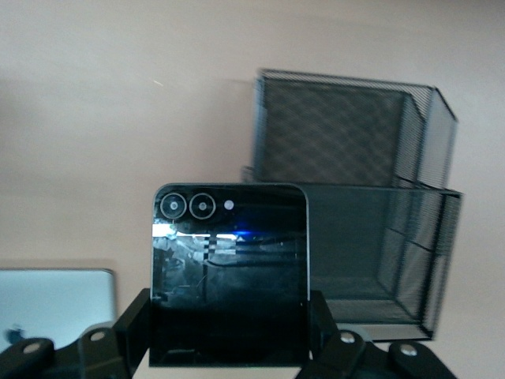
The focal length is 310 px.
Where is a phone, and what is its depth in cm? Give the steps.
Position in the image: (230, 292)
Opposite edges: (151, 274), (308, 274)
Span in pixels = 308 - 151 = 157 px
True span ≈ 7.4 cm
Depth = focal length · true span / span in pixels = 310 · 7.4 / 157 = 14.6 cm
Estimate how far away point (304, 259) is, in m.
0.145
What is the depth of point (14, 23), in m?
0.412
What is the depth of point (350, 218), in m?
0.512
